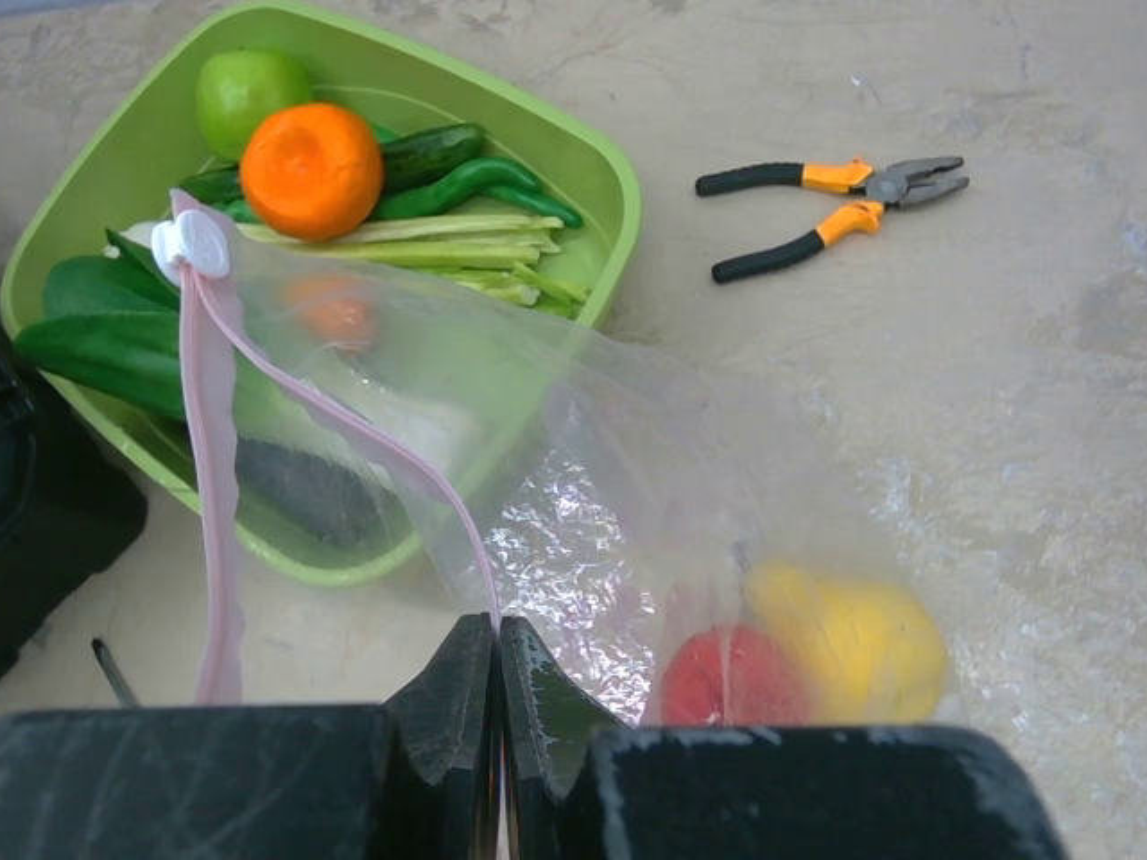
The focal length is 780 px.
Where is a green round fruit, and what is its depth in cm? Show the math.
Pixel: (255, 81)
Edges: (199, 128), (288, 56)
Size in pixels = √((288 - 199)² + (128 - 56)²) = 114 px
True size ≈ 7.4 cm
Depth = focal length × true size / size in pixels = 780 × 7.4 / 114 = 50.6 cm
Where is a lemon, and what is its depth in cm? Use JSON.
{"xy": [809, 604], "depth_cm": 35.0}
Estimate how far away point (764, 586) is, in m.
0.355
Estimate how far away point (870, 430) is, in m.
0.400
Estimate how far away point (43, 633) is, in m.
0.492
